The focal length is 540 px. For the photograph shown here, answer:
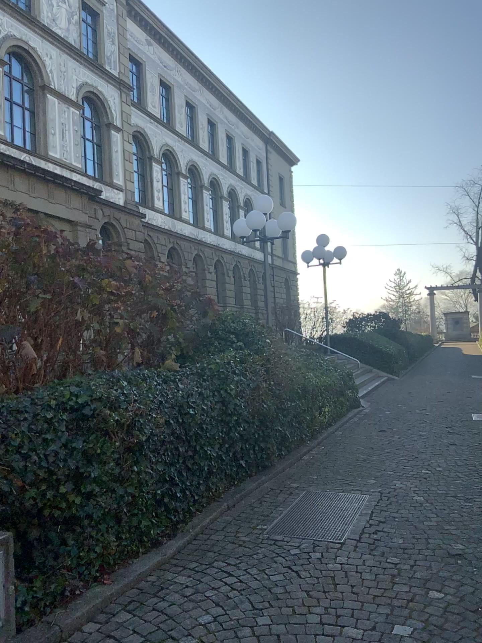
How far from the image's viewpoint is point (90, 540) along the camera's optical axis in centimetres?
353

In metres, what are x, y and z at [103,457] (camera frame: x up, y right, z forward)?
(-0.99, -0.95, 3.71)

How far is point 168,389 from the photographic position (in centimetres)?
478

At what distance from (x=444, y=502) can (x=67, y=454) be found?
3.41 m

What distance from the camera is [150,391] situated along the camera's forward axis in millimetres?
4438

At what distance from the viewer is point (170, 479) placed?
4.60 metres

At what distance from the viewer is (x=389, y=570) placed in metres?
3.66

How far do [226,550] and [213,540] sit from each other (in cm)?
22

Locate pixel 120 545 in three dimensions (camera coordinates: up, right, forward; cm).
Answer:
(-160, -83, 372)

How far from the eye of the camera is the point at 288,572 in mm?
3666

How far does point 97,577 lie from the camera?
138 inches

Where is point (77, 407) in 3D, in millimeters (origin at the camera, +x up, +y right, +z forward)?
(-649, -1138, 3764)

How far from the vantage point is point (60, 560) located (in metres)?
3.36

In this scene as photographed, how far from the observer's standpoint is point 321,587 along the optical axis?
3.44m
